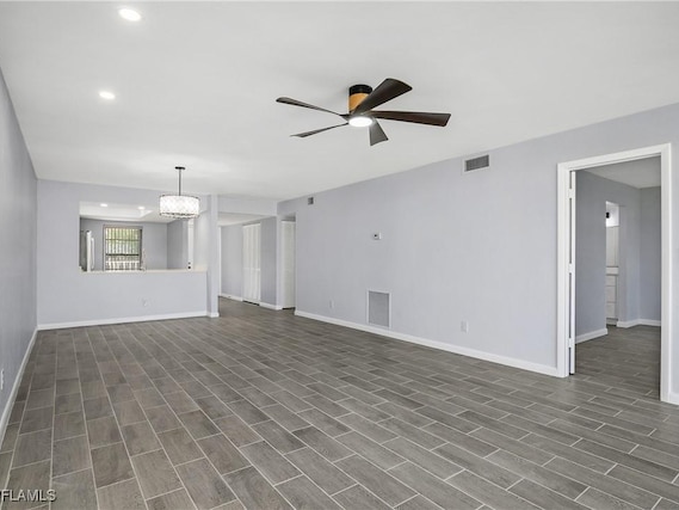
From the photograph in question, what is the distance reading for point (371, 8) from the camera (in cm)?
201

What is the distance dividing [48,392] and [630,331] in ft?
25.8

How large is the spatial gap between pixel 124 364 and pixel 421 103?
420 cm

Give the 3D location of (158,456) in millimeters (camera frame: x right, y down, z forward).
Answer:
(-1108, 1236, 2429)

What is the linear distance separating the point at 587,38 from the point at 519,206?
2209 millimetres

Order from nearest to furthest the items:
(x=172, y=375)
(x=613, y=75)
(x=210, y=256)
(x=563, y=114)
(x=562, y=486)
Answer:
(x=562, y=486) < (x=613, y=75) < (x=563, y=114) < (x=172, y=375) < (x=210, y=256)

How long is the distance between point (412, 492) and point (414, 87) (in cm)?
268

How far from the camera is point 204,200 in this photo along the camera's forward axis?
8.09 meters

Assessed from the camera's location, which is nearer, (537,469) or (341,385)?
(537,469)

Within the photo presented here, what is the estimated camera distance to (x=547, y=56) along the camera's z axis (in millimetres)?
2447

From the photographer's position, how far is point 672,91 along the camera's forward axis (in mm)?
2908

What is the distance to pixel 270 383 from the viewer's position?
3.78m

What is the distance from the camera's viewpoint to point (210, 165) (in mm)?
5523

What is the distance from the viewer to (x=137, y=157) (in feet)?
16.8

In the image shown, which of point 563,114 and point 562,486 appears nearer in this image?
point 562,486

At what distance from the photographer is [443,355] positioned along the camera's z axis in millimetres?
4816

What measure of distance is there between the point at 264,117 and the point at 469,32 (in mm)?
2030

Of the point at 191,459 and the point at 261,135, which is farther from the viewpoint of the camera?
the point at 261,135

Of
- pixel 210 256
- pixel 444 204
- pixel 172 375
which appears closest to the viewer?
pixel 172 375

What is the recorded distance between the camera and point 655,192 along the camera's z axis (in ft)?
21.8

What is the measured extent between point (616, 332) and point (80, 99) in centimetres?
761

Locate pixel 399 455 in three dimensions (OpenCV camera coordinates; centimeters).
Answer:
(37, 124, 239)

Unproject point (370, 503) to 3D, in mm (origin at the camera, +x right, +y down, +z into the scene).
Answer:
(158, 1242, 1938)
